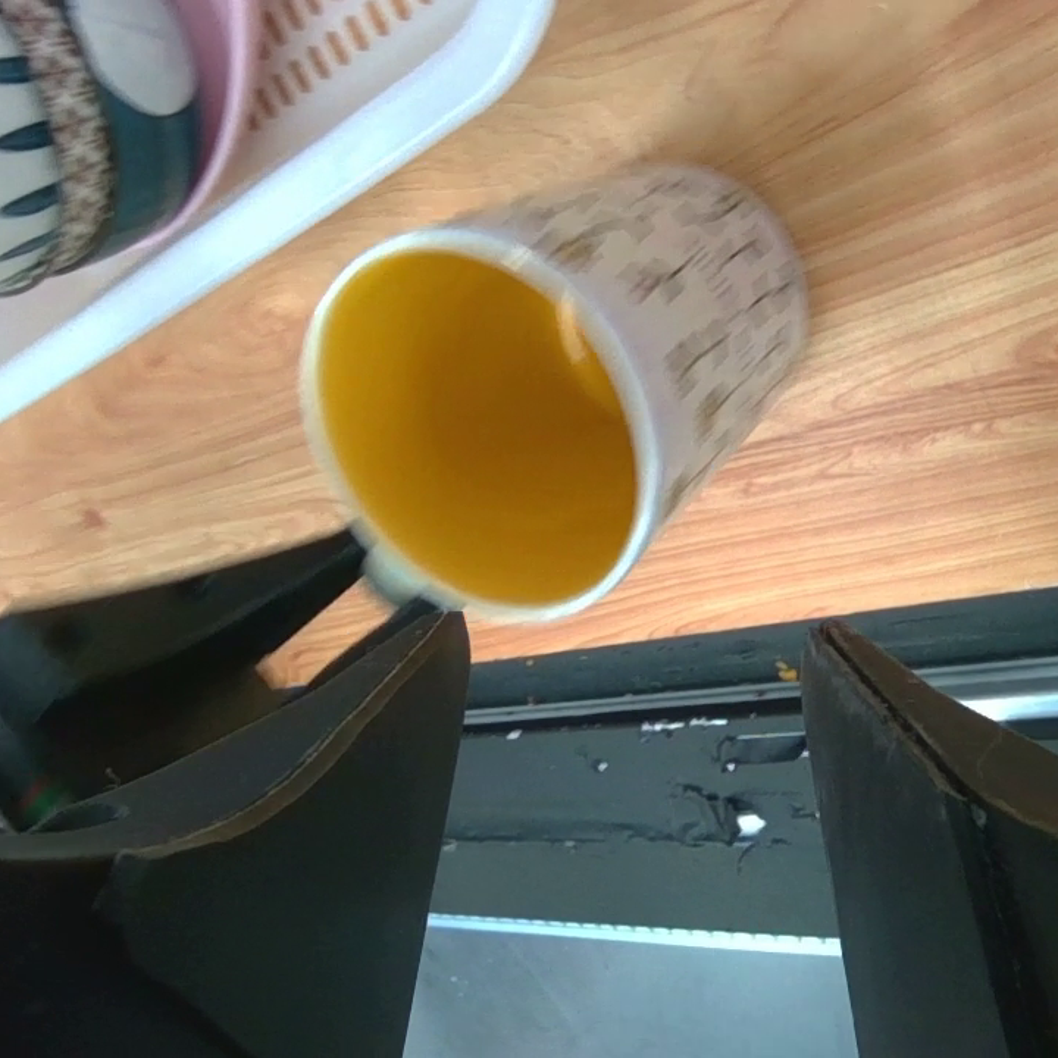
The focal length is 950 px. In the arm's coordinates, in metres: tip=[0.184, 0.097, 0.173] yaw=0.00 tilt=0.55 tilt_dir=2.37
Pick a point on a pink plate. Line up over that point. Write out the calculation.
Pink plate: at (228, 63)
Where the gripper would land: (855, 332)
Gap right in the picture ≈ -0.201 m
Gap up in the picture ≈ 0.072 m
Picture right, in the arm's axes = (cos(yaw), sin(yaw)) = (cos(0.00), sin(0.00)) = (1.000, 0.000)
Picture up, in the arm's axes = (-sin(yaw), cos(yaw)) = (0.000, 1.000)
Move = gap right * picture right + gap up * picture up = -0.201 * (1.000, 0.000) + 0.072 * (0.000, 1.000) = (-0.201, 0.072) m
New position = tip + move = (0.184, 0.097) + (-0.201, 0.072) = (-0.017, 0.169) m
Distance to move = sqrt((-0.201)^2 + 0.072^2) = 0.214 m
Lined up to begin with (within 0.02 m)? 0.214 >= 0.02, so no
